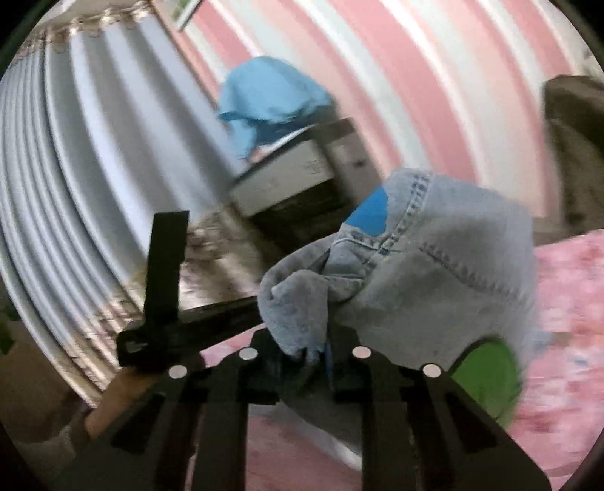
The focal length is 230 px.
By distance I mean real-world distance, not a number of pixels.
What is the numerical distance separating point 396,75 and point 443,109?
0.579 feet

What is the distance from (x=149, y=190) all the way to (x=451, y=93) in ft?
3.28

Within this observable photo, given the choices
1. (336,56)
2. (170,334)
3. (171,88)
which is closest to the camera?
(170,334)

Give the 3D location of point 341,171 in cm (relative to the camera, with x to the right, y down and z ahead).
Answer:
(10.1, -19.5, 56.4)

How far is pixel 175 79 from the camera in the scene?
76.5cm

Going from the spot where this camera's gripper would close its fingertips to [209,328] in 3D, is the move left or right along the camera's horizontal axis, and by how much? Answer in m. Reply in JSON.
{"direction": "left", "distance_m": 0.072}

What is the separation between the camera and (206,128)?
892mm

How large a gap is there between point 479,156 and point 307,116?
1.794 ft

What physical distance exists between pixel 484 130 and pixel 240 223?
3.017ft

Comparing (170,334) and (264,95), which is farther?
(264,95)

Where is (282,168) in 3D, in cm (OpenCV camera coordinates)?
(-5.1, -20.3, 56.7)

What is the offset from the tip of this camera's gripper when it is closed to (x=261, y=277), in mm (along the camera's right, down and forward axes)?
(-159, 74, 746)

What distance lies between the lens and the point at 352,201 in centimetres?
57.4

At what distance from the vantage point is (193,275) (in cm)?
66.4

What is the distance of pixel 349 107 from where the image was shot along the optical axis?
0.67 meters

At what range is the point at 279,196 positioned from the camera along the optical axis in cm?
63.0

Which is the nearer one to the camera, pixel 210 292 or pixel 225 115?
pixel 225 115

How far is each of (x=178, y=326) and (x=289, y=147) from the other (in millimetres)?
483

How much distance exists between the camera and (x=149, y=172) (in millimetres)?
653

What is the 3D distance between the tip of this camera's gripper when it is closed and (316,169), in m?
0.45

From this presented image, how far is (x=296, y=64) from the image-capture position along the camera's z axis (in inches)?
25.51

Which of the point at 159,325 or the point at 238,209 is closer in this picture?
the point at 159,325

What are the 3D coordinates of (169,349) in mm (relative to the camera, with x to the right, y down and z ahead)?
(-99, 76, 141)

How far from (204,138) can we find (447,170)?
97.8 centimetres

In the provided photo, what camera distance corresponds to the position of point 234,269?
812 mm

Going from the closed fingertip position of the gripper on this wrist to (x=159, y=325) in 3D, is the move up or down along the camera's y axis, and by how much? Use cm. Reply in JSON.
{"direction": "down", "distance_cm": 2.2}

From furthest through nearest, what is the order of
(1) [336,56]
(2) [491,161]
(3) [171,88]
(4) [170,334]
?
(3) [171,88] > (1) [336,56] > (2) [491,161] > (4) [170,334]
